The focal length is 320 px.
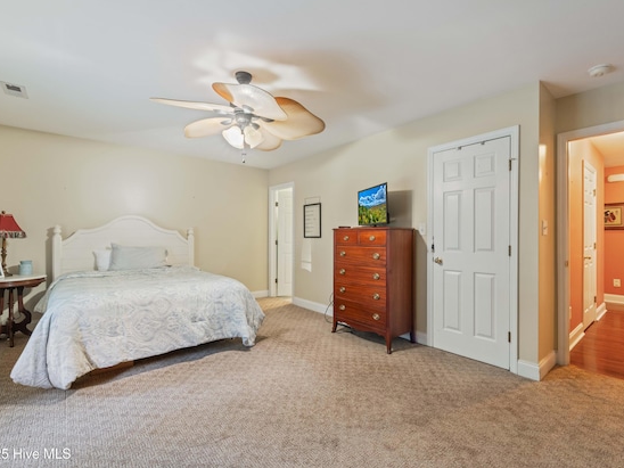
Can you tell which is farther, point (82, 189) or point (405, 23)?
point (82, 189)

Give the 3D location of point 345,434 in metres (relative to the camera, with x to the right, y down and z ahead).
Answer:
(0.20, 1.15, 1.86)

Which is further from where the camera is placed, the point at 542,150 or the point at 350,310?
the point at 350,310

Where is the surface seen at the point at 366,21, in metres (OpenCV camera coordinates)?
(0.31, -1.22, 1.84)

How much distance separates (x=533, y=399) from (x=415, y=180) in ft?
7.15

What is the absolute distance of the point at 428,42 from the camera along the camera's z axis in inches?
80.0

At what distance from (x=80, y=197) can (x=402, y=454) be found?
463 centimetres

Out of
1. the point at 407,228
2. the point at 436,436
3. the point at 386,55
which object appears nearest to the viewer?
the point at 436,436

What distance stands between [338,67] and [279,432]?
8.00 ft

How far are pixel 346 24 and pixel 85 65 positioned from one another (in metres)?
1.92

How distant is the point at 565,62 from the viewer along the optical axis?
2.19 metres

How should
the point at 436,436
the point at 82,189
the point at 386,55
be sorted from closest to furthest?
the point at 436,436
the point at 386,55
the point at 82,189

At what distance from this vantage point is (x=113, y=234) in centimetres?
447

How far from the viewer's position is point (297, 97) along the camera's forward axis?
9.44 feet

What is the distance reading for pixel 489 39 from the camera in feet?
6.46

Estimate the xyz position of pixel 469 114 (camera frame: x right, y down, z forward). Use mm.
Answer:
(1478, -1117, 2943)

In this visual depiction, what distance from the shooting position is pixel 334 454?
1.69m

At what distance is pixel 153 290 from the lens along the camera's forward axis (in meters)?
2.98

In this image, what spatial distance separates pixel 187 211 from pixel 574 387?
16.5 feet

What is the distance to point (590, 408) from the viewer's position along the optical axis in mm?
2055

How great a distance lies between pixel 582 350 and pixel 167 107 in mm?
4770

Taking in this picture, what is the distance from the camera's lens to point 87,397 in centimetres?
238

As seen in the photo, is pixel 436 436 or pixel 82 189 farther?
pixel 82 189
